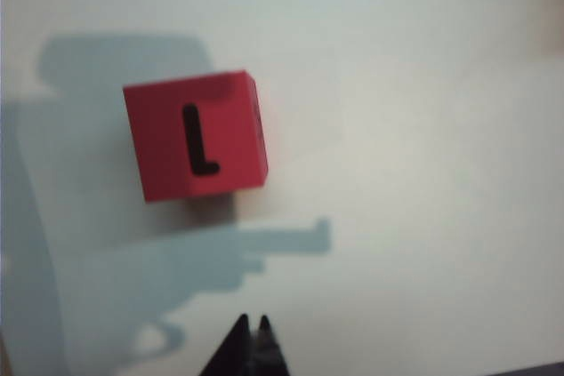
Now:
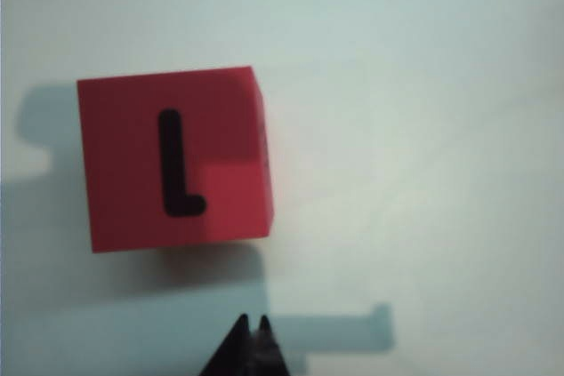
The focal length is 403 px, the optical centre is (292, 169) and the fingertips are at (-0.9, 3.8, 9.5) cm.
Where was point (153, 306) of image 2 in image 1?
[183, 240]
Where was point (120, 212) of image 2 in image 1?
[164, 177]
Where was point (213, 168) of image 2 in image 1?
[223, 142]
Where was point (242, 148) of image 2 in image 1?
[241, 126]
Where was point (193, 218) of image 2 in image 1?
[212, 176]
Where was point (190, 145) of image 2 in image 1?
[207, 129]
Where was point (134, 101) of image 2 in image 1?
[164, 101]
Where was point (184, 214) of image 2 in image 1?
[205, 174]
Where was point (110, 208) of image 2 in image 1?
[157, 174]
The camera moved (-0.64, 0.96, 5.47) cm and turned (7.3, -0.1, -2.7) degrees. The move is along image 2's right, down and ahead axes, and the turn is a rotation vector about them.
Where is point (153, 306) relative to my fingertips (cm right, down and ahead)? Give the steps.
In image 1: (183, 240)
Lens distortion: small
With the camera's turn undone = (183, 240) rotated by (-7.3, 0.1, 2.7) degrees = (176, 289)
Disparity in x = 176 − 153 = 23 px
Pixels from centre = 176 − 292 = -116 px
Depth = (focal length × move right − pixels from centre × move ahead) / disparity = (403 × (-0.64) − (-116) × 5.47) / 23 = (-257.92 − (-634.52)) / 23 = 376.6 / 23 = 16.4 cm
Right of the camera = (x − centre x) × depth / focal length = (153 − 292) × 16.4 / 403 = -5.7 cm
Down from the camera = (y − centre y) × depth / focal length = (306 − 169) × 16.4 / 403 = 5.6 cm
From the fingertips = (right, down, depth) − fingertips = (-5.7, 5.6, 16.4) − (-0.9, 3.8, 9.5) = (-4.8, 1.8, 6.9) cm
Between the fingers? no
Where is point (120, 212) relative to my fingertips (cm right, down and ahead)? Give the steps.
In image 1: (164, 177)
Lens distortion: small
With the camera's turn undone = (164, 177) rotated by (-7.3, 0.1, 2.7) degrees = (162, 223)
Disparity in x = 162 − 120 = 42 px
Pixels from centre = 162 − 292 = -130 px
Depth = (focal length × move right − pixels from centre × move ahead) / disparity = (403 × (-0.64) − (-130) × 5.47) / 42 = (-257.92 − (-711.1)) / 42 = 453.18 / 42 = 10.8 cm
Right of the camera = (x − centre x) × depth / focal length = (120 − 292) × 10.8 / 403 = -4.6 cm
Down from the camera = (y − centre y) × depth / focal length = (212 − 169) × 10.8 / 403 = 1.2 cm
From the fingertips = (right, down, depth) − fingertips = (-4.6, 1.2, 10.8) − (-0.9, 3.8, 9.5) = (-3.7, -2.6, 1.3) cm
Between the fingers? no
